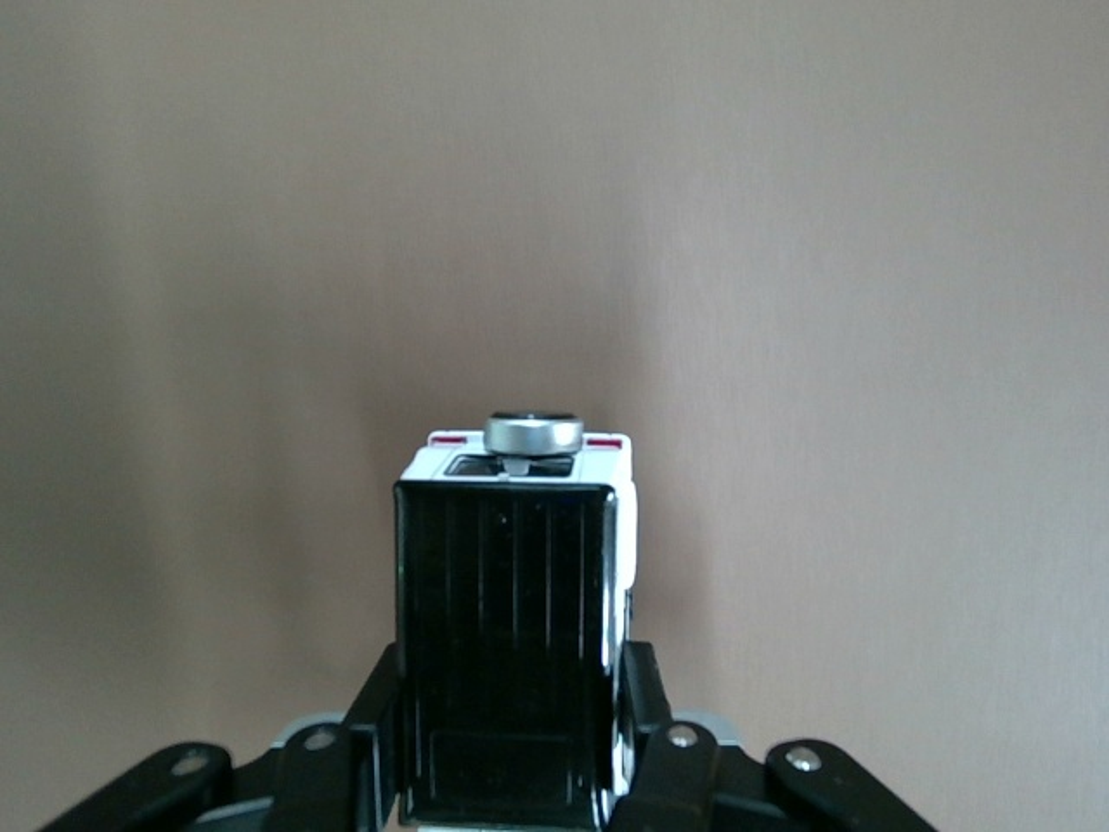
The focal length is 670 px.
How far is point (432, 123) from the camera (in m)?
0.167
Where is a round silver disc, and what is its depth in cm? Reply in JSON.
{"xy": [522, 432], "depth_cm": 12.9}
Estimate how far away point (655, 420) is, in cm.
17.1
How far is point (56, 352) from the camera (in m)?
0.178
